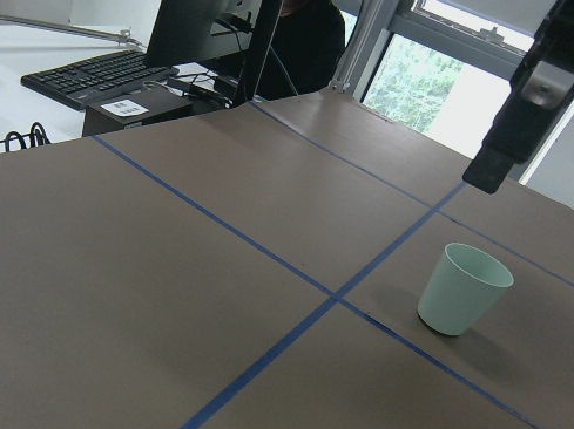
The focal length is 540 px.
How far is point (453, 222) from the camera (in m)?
0.887
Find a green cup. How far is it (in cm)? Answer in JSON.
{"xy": [470, 280], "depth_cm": 56.0}
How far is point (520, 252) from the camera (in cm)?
87.2
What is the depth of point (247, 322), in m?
0.530
